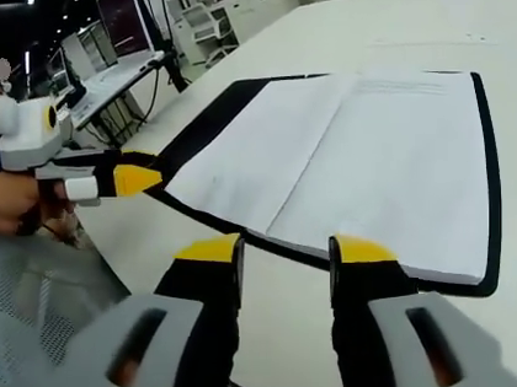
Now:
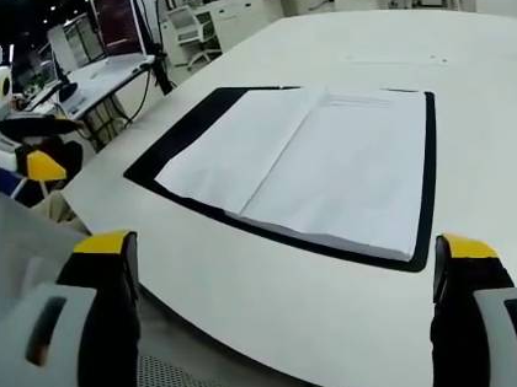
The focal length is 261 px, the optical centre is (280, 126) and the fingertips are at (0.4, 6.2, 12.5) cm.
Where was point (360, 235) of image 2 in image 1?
[422, 257]
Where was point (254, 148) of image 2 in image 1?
[280, 147]
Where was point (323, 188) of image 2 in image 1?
[370, 195]
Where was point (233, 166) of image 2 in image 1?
[256, 172]
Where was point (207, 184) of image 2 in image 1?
[225, 197]
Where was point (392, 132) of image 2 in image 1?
[443, 120]
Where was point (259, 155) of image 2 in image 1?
[286, 156]
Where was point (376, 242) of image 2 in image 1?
[442, 265]
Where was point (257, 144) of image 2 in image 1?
[284, 142]
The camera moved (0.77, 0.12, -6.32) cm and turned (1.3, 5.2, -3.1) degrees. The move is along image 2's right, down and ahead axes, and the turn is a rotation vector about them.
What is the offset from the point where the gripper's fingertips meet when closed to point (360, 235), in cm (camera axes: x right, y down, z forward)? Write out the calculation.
Same point in image 1: (422, 257)
Lens distortion: too large to triangulate
Depth ≈ 21.7 cm
Right of the camera ≈ 7.3 cm
Down from the camera ≈ 10.0 cm
Offset = (right, down, depth) − fingertips = (7.3, 10.0, 21.7) − (0.4, 6.2, 12.5) = (6.9, 3.8, 9.2) cm
Would closing now pinch that exact spot? no
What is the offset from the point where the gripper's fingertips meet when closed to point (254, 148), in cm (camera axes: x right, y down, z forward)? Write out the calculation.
Same point in image 1: (280, 147)
Lens distortion: small
Without the rotation = (280, 147) rotated by (-1.3, -5.2, 3.1) degrees = (255, 152)
Disparity in y = 152 − 148 = 4 px, too small to triangulate
Depth ≈ 37.7 cm
Right of the camera = (x − centre x) × depth ÷ focal length = (254 − 280) × 37.7 ÷ 261 = -3.8 cm
Down from the camera = (y − centre y) × depth ÷ focal length = (148 − 126) × 37.7 ÷ 261 = 3.2 cm
Offset = (right, down, depth) − fingertips = (-3.8, 3.2, 37.7) − (0.4, 6.2, 12.5) = (-4.2, -3.0, 25.2) cm
Would closing now pinch that exact spot? no
